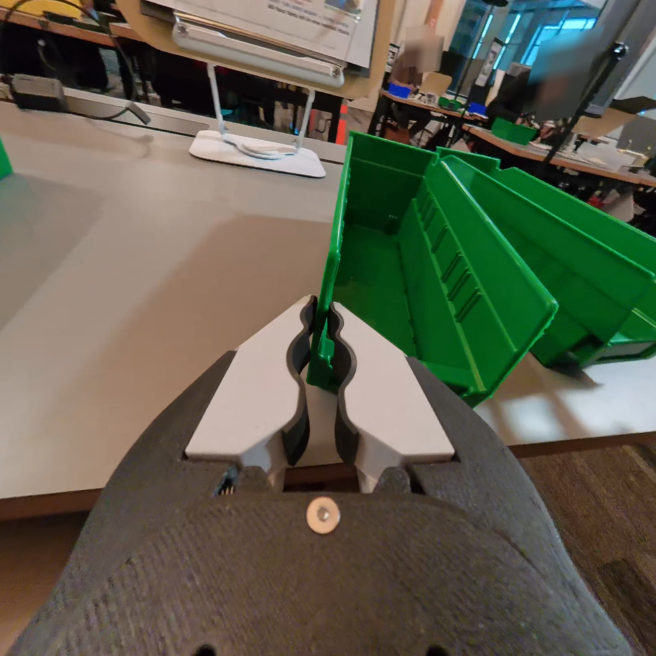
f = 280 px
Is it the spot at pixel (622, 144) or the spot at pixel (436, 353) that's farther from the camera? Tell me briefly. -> Farther: the spot at pixel (622, 144)
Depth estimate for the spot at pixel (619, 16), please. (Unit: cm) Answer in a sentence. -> It's 83.2 centimeters away.
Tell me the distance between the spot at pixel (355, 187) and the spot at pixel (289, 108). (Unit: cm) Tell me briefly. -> roughly 535.2 centimeters
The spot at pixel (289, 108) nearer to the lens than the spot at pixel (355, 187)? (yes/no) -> No
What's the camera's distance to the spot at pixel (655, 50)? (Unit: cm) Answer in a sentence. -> It's 470.1 centimeters away.
